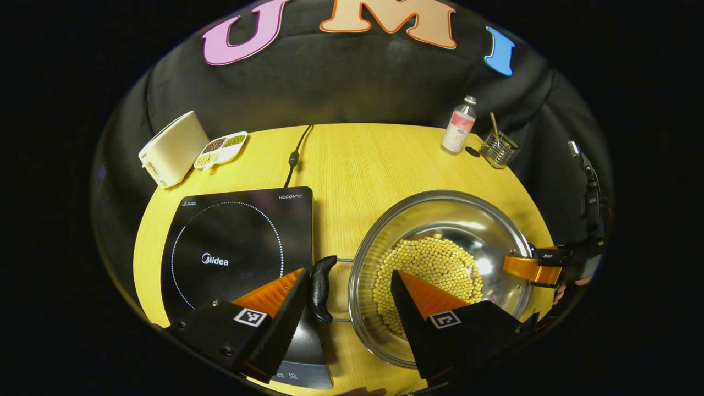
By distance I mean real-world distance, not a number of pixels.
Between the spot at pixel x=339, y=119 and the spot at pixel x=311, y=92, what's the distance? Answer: Just about 12.7 centimetres.
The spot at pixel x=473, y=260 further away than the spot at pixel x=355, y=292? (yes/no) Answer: yes
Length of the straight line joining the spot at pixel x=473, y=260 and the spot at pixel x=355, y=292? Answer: roughly 17.5 centimetres
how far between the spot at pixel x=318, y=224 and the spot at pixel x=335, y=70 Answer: I'd say 41.0 centimetres.
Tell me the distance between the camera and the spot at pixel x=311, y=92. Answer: Around 37.1 centimetres.
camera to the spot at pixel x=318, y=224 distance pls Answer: Looks like 25.0 centimetres.
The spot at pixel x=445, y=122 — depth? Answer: About 47.1 centimetres.
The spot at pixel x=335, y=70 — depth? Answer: It's about 31.9 centimetres away.
